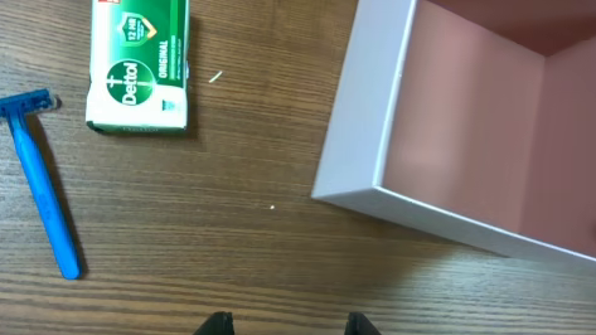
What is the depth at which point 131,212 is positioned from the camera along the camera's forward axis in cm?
25.7

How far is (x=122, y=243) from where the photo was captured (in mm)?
253

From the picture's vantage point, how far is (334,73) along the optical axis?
315 mm

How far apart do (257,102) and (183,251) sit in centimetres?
11.4

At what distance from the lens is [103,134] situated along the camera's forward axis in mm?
259

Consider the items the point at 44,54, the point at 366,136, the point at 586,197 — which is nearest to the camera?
the point at 366,136

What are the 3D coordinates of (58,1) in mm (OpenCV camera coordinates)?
(-153, -106, 262)

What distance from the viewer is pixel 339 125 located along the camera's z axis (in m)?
0.282

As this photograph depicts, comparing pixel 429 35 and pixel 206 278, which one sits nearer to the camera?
pixel 206 278

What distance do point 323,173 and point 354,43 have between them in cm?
9.9

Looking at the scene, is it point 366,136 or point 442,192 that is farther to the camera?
point 442,192

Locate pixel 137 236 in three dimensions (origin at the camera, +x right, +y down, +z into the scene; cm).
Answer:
(-10.2, 4.4, 25.6)

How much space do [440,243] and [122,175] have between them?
24.0 centimetres

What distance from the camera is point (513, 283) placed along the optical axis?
1.115 ft

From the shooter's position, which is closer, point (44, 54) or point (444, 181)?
point (44, 54)

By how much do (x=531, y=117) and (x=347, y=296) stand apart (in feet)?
0.759

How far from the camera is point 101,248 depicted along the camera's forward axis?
249mm

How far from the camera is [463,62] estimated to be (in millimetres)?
351

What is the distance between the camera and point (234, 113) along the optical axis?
0.941 feet

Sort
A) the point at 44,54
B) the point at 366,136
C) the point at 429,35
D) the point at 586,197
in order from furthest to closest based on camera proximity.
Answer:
the point at 429,35 → the point at 586,197 → the point at 44,54 → the point at 366,136

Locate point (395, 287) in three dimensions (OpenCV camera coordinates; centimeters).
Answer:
(7.3, 9.1, 30.6)

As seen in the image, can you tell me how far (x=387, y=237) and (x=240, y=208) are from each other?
114 mm

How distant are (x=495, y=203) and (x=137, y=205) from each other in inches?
11.07
